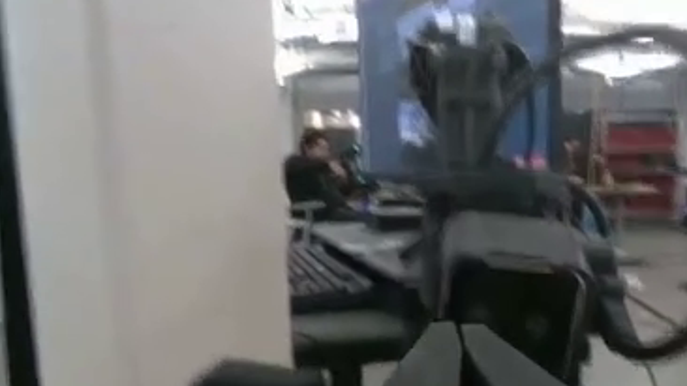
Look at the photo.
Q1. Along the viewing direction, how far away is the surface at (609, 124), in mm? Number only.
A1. 4351

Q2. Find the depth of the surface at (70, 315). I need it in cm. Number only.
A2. 34.9

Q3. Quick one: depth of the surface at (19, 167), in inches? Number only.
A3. 14.4

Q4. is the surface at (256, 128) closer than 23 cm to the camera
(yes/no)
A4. No

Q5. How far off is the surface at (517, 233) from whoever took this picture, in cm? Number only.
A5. 21.5

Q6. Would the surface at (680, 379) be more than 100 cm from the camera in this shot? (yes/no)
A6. Yes

